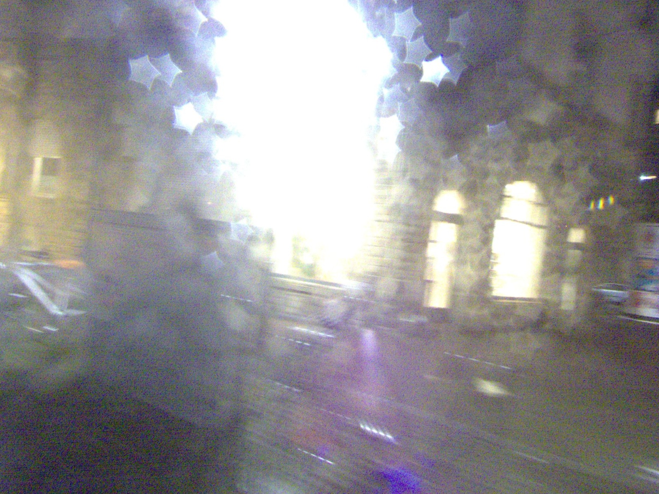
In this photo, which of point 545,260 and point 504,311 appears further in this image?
point 545,260

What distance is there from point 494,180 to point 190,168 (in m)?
6.66

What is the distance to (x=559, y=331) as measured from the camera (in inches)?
384

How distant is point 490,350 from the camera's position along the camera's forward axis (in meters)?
6.66

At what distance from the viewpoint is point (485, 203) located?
27.5ft

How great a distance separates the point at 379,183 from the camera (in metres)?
7.21

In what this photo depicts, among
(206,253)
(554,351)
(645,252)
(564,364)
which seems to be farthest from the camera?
(645,252)

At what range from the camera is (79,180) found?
34.0 ft

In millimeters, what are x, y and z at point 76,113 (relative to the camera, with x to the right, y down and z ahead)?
(-6345, -3214, 10460)

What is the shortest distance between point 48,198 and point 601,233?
15239mm

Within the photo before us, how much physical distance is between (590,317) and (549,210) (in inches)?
150

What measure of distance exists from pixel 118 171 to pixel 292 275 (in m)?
5.02

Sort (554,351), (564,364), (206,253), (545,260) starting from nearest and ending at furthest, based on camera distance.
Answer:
(206,253)
(564,364)
(554,351)
(545,260)

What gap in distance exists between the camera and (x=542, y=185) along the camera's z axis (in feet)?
32.1

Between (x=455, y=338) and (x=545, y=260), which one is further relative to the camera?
(x=545, y=260)

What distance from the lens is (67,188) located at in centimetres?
1046

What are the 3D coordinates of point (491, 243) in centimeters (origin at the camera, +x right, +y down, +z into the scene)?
(347, -6, 861)

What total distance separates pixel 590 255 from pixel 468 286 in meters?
5.58

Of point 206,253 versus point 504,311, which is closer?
point 206,253

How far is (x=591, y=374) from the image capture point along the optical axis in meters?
5.94

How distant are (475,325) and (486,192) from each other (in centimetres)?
268

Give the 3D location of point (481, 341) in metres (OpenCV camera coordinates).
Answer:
(2.82, 1.70, 7.44)

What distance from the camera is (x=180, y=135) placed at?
377 inches
